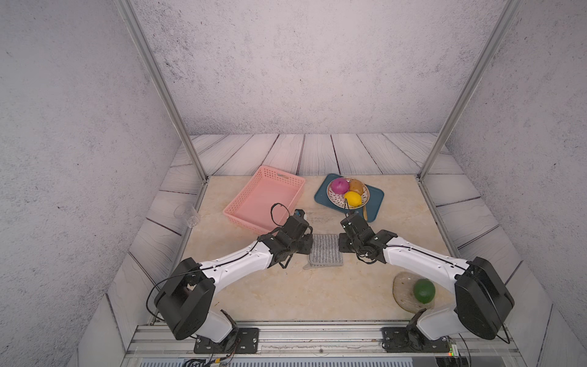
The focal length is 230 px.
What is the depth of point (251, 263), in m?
0.54
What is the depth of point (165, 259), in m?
0.94
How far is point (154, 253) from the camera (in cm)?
86.2
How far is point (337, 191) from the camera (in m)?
1.12
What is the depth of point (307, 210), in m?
1.10
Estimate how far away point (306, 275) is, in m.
0.89
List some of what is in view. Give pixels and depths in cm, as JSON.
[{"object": "teal rectangular tray", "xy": [321, 196], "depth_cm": 114.3}, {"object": "purple onion", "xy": [339, 186], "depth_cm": 110.9}, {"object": "brown round fruit", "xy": [354, 184], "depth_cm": 112.5}, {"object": "clear plastic cup", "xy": [187, 212], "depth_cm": 104.8}]
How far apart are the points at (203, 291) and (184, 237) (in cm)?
72.7
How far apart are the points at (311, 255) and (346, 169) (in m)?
0.53
